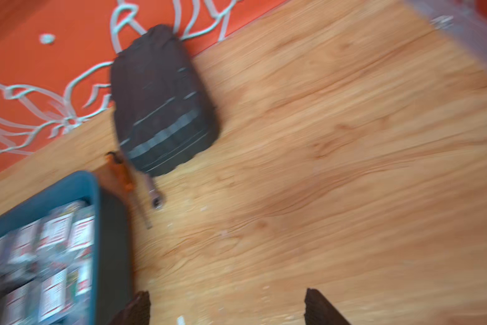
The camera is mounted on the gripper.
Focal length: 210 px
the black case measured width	13.6 centimetres
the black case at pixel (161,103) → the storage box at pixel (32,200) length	23.0 centimetres
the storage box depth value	30.1 centimetres
